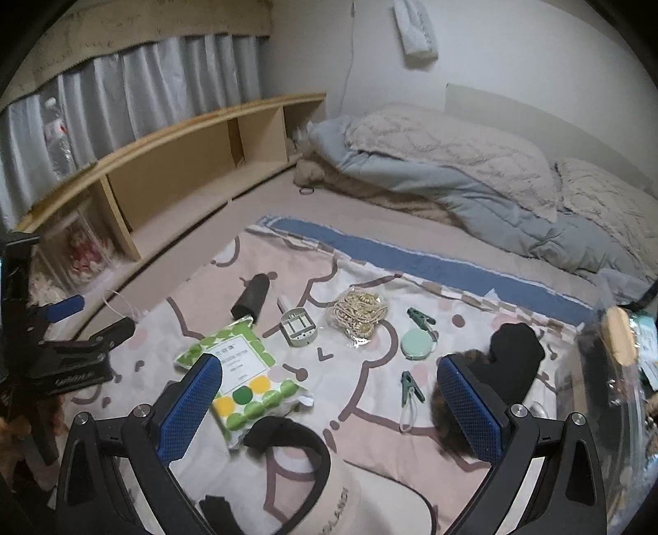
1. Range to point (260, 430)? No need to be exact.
About 250 mm.
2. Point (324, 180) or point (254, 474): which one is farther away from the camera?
That would be point (324, 180).
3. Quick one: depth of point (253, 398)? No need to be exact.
Estimated at 268 mm.
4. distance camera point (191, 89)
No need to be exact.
Depth: 687 mm.
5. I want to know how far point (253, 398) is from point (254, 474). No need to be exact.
They're about 104 mm apart.
